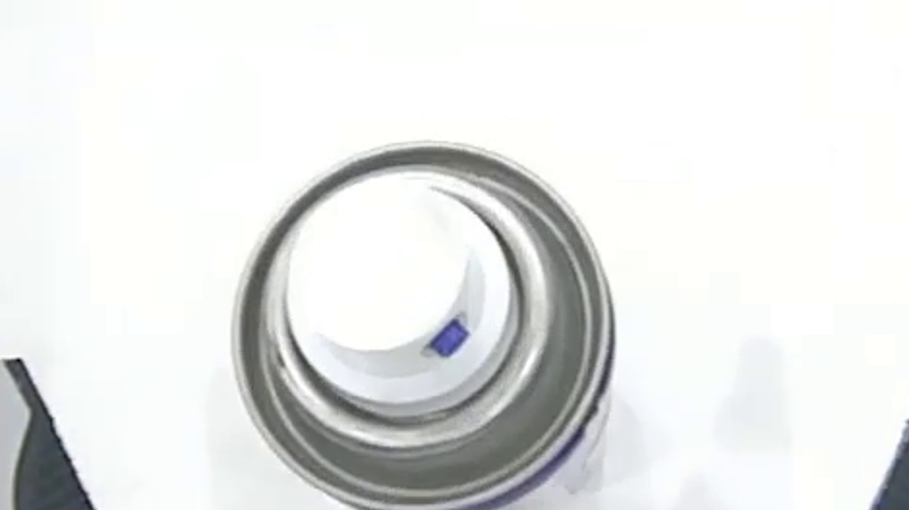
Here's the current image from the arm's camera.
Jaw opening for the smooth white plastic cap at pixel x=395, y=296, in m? I'd estimate 0.022 meters.
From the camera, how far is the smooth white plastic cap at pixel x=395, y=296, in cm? Close to 8.5 centimeters.
